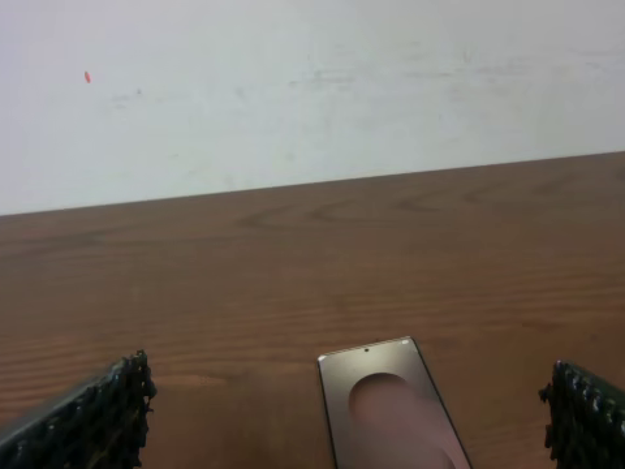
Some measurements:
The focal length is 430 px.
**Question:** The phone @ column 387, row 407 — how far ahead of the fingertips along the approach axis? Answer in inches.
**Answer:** 5.2 in

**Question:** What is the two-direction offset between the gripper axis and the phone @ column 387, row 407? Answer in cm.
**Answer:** 2.0 cm right, 15.6 cm down

